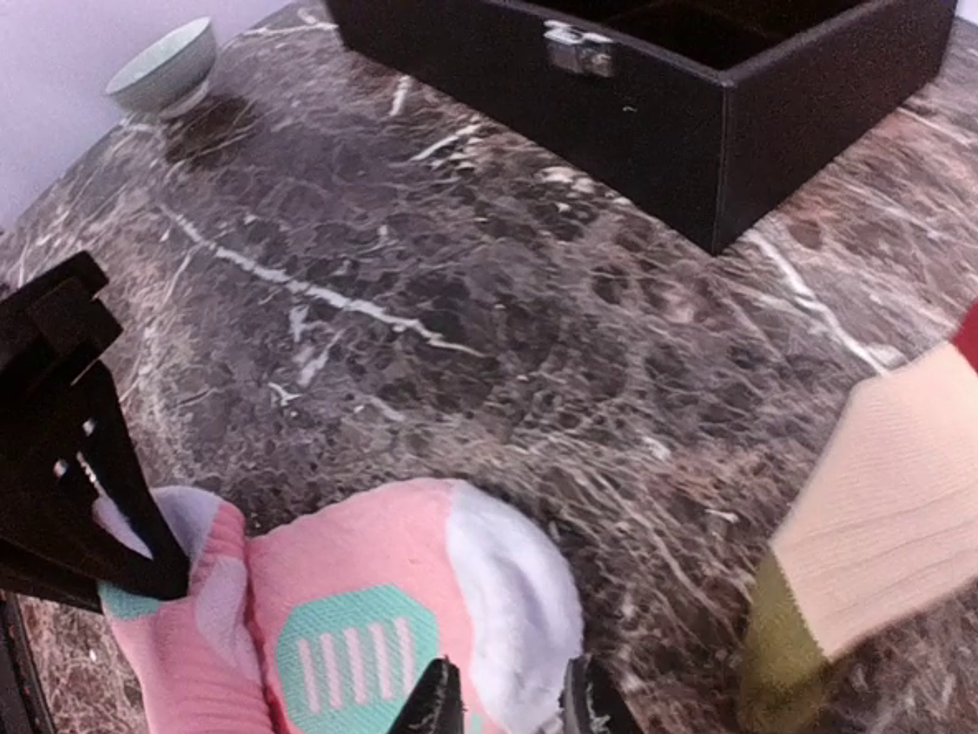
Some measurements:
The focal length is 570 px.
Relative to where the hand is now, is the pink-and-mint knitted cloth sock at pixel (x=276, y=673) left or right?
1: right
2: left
2
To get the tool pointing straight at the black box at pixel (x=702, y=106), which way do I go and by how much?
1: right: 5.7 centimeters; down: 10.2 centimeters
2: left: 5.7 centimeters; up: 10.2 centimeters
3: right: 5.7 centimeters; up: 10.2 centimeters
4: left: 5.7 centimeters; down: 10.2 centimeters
3
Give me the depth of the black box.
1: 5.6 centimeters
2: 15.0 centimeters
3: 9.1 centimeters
2
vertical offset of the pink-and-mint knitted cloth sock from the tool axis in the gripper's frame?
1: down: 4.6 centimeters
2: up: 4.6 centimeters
1
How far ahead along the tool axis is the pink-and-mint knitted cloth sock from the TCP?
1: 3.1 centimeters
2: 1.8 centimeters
1
